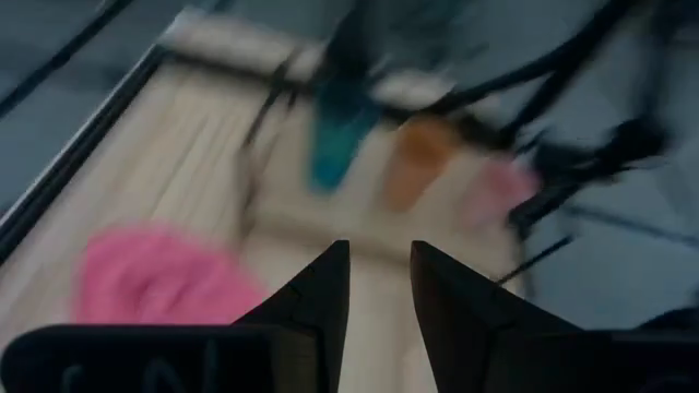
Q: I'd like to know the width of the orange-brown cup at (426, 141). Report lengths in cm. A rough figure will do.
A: 7 centimetres
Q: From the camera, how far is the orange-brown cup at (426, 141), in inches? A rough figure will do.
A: 19 inches
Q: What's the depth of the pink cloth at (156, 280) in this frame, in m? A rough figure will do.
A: 0.44 metres
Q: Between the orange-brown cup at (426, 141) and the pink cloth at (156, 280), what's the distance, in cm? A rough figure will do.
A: 39 centimetres
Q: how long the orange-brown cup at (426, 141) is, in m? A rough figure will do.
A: 0.15 metres
